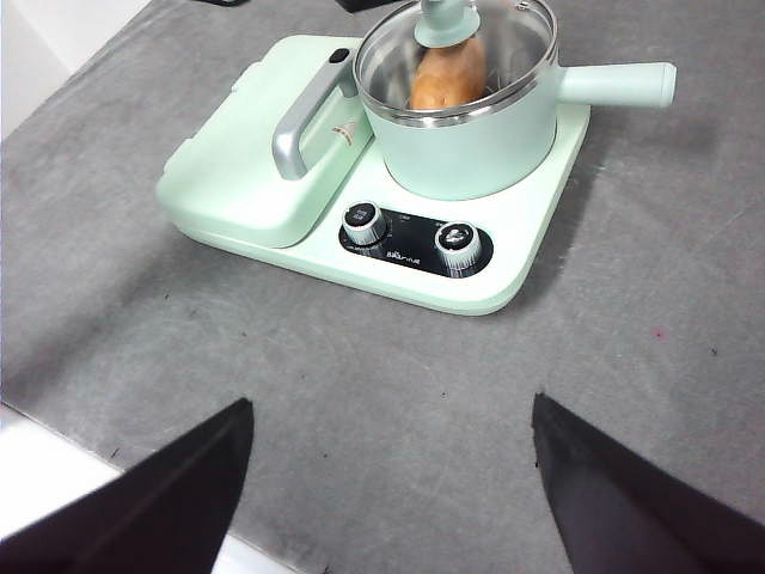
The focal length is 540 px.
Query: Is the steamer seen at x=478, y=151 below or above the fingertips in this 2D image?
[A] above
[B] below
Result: [A] above
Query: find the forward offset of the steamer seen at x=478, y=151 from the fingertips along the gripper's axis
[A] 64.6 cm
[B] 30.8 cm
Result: [B] 30.8 cm
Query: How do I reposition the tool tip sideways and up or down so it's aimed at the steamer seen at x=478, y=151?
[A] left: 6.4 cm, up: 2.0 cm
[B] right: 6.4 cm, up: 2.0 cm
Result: [B] right: 6.4 cm, up: 2.0 cm
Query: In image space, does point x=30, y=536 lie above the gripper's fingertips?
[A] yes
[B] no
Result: [B] no
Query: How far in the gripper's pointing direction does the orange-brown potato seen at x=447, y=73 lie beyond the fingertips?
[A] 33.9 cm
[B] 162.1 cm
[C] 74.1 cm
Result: [A] 33.9 cm
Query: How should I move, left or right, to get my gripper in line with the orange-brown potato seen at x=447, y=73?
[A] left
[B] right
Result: [B] right
